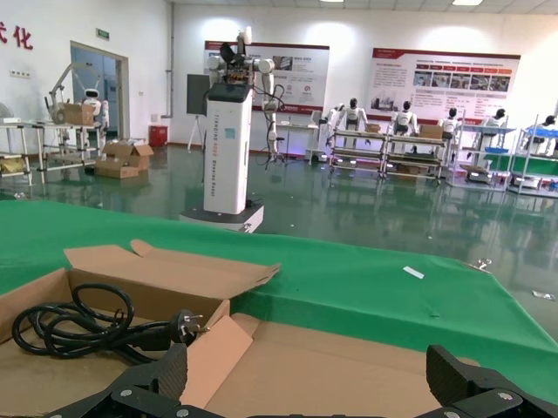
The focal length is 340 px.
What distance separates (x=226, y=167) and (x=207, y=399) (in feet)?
7.537

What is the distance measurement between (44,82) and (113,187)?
2108mm

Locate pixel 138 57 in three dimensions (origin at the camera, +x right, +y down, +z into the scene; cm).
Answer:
(-262.6, -282.4, 623.4)

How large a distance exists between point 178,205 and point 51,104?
2.912 m

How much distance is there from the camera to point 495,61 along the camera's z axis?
5.748 meters

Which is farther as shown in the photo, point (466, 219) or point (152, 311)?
point (466, 219)

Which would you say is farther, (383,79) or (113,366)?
(383,79)

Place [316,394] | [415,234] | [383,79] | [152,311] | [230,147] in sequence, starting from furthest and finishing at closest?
1. [383,79]
2. [415,234]
3. [230,147]
4. [152,311]
5. [316,394]

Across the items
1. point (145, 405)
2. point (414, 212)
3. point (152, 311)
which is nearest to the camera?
point (145, 405)

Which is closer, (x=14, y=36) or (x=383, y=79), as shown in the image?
(x=14, y=36)

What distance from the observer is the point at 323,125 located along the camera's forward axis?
630.4 centimetres

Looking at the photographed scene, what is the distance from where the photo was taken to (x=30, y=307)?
0.424m

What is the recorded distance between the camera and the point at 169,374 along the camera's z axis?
131mm

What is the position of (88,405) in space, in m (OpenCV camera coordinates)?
(-0.059, 0.059, 0.103)

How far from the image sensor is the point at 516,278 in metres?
2.601

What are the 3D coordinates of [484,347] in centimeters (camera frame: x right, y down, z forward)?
(27.7, 18.6, 46.0)

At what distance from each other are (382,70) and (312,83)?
1.266 metres

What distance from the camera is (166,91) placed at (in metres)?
6.987

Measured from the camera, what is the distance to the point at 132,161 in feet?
16.380

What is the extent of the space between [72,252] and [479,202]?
17.169 feet

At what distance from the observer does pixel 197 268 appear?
0.618m

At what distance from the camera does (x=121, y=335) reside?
38.8cm

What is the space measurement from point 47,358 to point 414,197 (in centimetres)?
489.5
